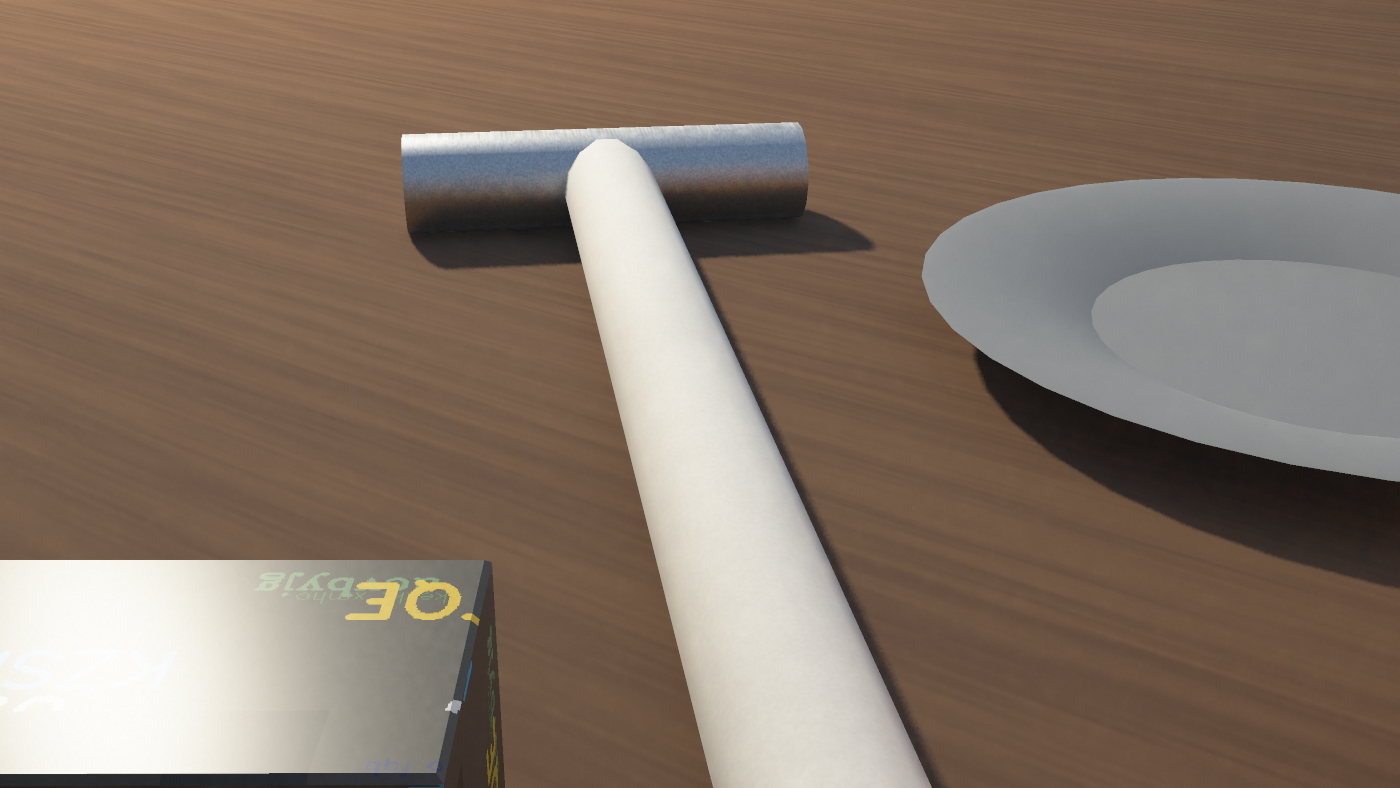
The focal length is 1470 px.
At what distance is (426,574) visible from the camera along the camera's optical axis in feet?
0.576

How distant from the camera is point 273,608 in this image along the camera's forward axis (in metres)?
0.169

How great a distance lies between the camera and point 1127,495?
272 millimetres

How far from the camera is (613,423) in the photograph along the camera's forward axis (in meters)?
0.297

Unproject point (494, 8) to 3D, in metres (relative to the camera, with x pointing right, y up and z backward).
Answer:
(-0.101, 0.189, -0.718)

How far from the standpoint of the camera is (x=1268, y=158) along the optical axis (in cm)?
48.3

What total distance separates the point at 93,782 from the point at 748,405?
0.133 meters

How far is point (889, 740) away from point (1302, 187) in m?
0.293

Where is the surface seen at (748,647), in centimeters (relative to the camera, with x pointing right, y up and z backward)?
(0.6, -3.2, -18.5)

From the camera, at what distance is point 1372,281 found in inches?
14.39

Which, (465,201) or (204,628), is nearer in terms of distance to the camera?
(204,628)

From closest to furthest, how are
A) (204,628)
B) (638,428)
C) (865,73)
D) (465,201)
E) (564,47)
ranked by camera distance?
(204,628) → (638,428) → (465,201) → (865,73) → (564,47)

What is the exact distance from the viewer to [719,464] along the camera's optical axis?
226 millimetres

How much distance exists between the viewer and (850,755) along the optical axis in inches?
6.42

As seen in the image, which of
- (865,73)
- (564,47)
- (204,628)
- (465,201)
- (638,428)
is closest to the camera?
(204,628)

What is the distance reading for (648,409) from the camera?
0.832ft

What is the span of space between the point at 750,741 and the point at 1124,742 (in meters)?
0.065

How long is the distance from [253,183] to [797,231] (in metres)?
0.169

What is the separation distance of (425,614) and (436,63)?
47.1cm

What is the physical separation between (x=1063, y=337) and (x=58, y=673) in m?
0.219

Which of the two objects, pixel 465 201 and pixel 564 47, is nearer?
pixel 465 201

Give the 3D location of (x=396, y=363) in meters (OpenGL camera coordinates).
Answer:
(-0.067, 0.007, -0.324)
